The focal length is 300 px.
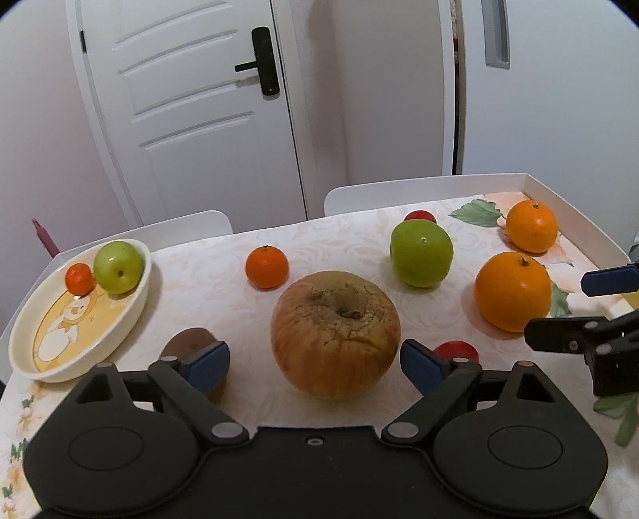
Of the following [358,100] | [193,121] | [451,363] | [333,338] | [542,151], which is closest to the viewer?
[451,363]

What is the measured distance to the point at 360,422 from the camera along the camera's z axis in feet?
0.507

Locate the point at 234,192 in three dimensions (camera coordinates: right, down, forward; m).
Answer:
(-0.342, -0.350, 1.179)

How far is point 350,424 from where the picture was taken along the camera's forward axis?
0.155 meters

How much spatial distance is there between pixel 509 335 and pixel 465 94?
31.5cm

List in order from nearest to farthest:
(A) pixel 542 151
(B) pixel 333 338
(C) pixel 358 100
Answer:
1. (B) pixel 333 338
2. (A) pixel 542 151
3. (C) pixel 358 100

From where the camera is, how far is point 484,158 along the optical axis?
0.365 meters

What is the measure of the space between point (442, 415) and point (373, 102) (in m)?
0.709

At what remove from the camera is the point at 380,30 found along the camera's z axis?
0.413m

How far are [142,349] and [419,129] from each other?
0.474 meters

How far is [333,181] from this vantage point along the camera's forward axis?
3.923ft

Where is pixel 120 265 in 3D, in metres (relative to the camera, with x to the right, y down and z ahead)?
(-0.187, -0.010, 0.239)

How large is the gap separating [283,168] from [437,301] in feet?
3.438

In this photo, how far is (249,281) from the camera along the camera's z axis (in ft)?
0.863

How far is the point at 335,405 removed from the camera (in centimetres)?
16.5

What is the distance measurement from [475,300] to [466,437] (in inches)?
7.25

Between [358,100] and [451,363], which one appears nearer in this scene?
[451,363]

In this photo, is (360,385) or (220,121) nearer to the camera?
(360,385)

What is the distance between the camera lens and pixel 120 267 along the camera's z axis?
240mm

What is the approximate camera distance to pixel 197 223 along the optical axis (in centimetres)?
30.8

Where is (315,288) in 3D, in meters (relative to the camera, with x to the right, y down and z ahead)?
(-0.001, 0.006, 0.147)

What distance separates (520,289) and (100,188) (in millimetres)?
1355

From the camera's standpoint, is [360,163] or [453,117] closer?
[453,117]
